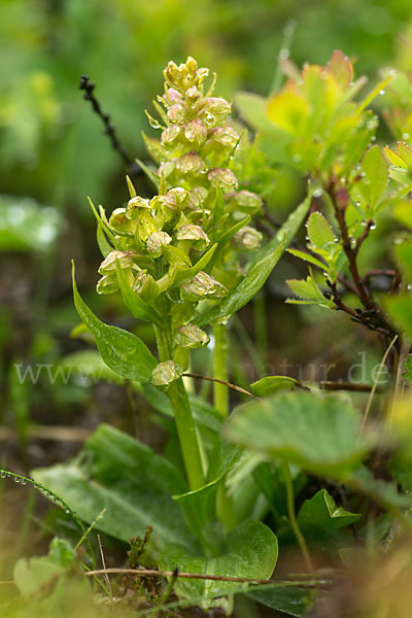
1. What's the range from the camera to the spot at (215, 136) (cm)?
Estimated at 19.7 cm.
2. The green stem at (224, 409) is how far from the camera (cm)?
It's about 22.9 cm away.
3. Could you estimate how far the green flower bud at (202, 287) is from the camera (cm)?
Close to 18.6 cm.
4. is the spot at (365, 342) nearer to camera compared to the dry brown stick at (196, 576)
Return a boolean.
false
5. Guess how far the broad green leaf at (121, 488) is from the lens. Answer in cm.
That's 23.8 cm.
